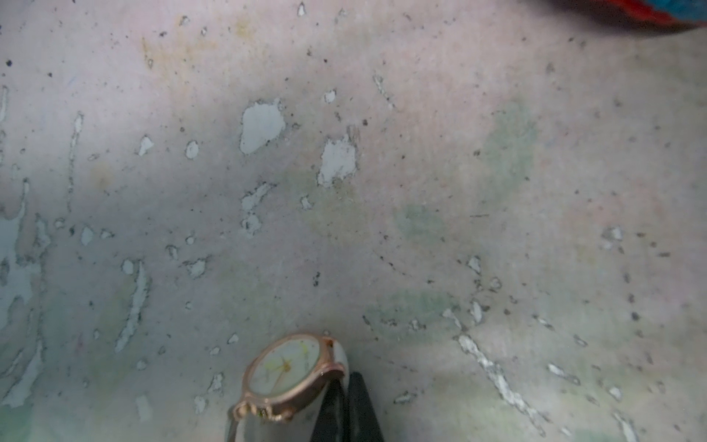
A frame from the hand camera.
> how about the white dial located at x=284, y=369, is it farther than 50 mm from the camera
yes
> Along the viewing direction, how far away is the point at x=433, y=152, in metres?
roughly 0.091 m
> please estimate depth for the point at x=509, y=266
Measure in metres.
roughly 0.088 m
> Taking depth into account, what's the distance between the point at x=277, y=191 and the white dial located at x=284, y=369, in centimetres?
roughly 6.1 cm
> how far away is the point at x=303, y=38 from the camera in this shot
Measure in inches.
roughly 3.8 in
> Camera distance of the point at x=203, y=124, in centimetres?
roughly 10.2 cm
